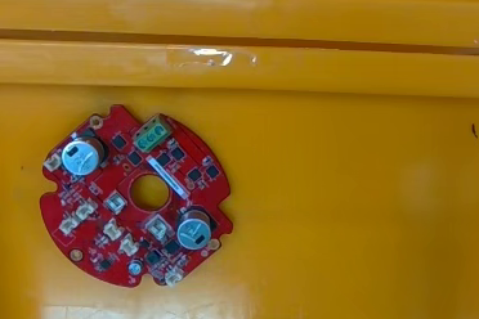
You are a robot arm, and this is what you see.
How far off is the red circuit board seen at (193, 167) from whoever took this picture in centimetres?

About 25.6 cm.

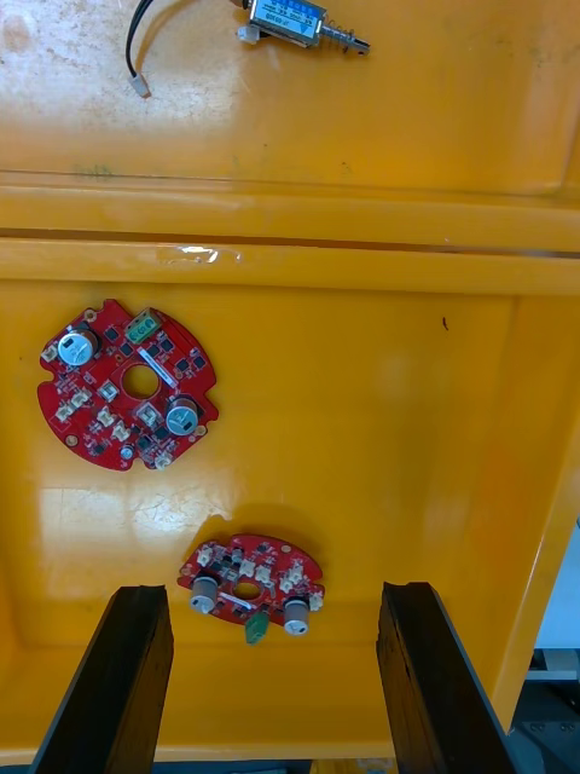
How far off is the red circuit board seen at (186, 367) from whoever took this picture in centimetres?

About 25.7 cm.

